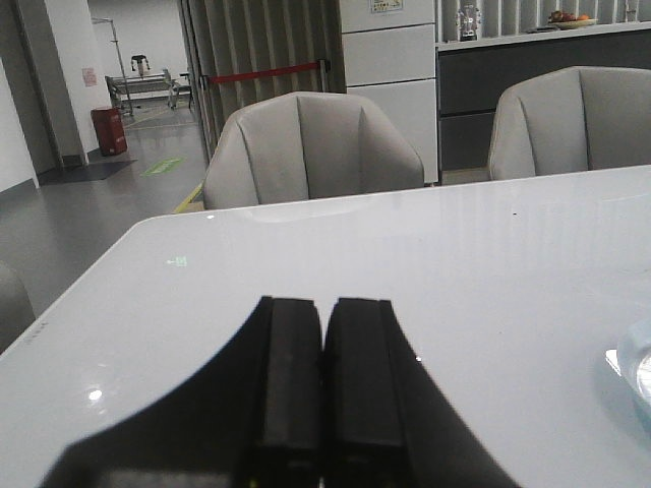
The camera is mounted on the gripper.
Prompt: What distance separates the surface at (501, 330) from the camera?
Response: I'd say 45.8 cm.

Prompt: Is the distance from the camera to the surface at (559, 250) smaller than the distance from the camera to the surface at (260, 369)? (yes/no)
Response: no

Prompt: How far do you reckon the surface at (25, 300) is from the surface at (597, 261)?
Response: About 77.4 cm.

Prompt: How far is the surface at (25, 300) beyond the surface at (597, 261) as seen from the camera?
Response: Depth difference is 18.1 cm.

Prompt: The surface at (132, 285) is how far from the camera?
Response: Close to 64.7 cm.

